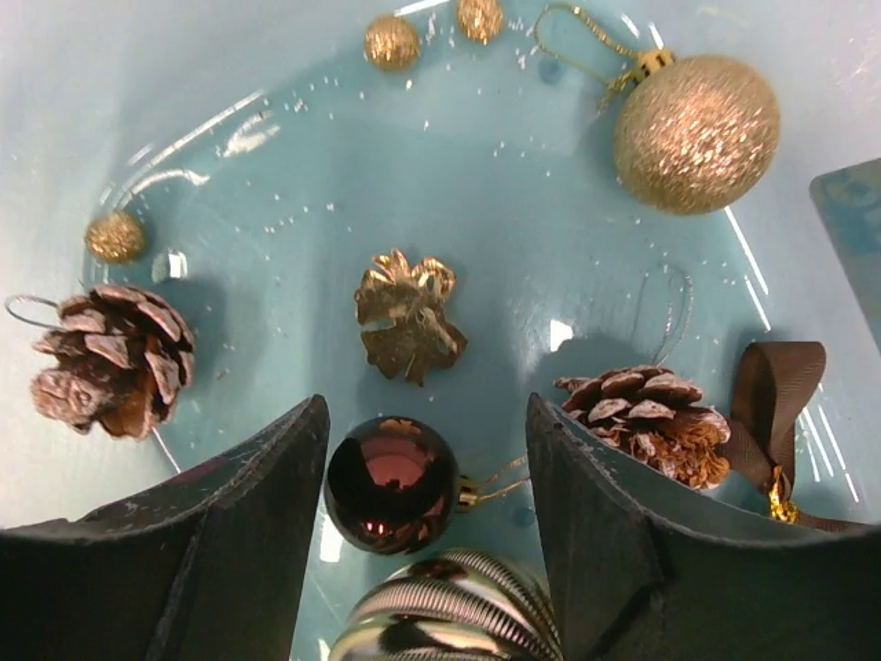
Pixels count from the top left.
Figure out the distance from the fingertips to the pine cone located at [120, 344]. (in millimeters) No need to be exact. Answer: 79 millimetres
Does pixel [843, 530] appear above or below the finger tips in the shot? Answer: below
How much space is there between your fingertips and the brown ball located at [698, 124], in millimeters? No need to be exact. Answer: 96 millimetres
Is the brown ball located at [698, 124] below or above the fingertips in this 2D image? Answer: above
